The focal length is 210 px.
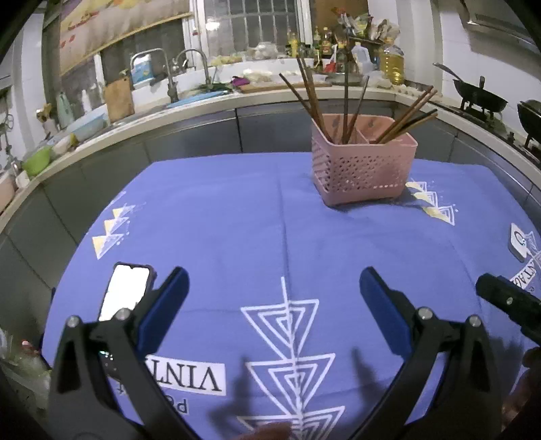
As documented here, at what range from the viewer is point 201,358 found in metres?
0.17

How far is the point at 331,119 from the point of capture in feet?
1.03

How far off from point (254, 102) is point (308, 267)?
0.66 m

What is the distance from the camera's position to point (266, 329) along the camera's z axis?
0.622ft

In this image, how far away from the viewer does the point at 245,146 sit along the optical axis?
78.7 cm

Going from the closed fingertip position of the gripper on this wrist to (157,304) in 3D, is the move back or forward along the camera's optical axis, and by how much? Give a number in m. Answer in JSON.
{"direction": "back", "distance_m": 0.057}

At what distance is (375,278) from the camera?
0.09 meters

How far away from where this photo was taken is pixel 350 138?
325 millimetres

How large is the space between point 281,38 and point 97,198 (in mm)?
1463

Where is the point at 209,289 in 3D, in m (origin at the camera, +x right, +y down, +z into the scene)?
(-0.076, 0.088, 0.226)

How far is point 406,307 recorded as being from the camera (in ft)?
0.23

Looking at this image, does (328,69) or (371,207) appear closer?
(371,207)

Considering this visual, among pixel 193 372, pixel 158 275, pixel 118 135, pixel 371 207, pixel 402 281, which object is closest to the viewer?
pixel 193 372

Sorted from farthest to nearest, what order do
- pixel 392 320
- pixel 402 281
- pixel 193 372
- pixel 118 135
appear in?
pixel 118 135, pixel 402 281, pixel 193 372, pixel 392 320

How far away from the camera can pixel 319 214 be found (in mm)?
309

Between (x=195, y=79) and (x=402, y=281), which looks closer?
(x=402, y=281)

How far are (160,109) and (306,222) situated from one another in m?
0.96

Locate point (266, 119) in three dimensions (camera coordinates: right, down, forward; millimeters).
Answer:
(-29, -361, 740)

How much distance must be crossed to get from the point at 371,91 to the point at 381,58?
1.261 ft

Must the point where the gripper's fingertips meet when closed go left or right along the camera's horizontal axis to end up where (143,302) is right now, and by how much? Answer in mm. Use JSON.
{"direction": "left", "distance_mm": 57}

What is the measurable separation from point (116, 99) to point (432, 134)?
1.68 metres

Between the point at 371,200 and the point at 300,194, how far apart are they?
123 millimetres

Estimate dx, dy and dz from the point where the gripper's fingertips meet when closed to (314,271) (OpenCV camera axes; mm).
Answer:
(48, 33, 106)

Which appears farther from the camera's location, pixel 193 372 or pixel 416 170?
pixel 416 170

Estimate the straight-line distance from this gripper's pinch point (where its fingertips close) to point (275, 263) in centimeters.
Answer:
12.1

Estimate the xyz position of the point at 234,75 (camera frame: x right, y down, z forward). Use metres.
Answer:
(-0.229, -0.809, 1.010)

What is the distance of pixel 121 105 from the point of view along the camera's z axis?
34.84 inches
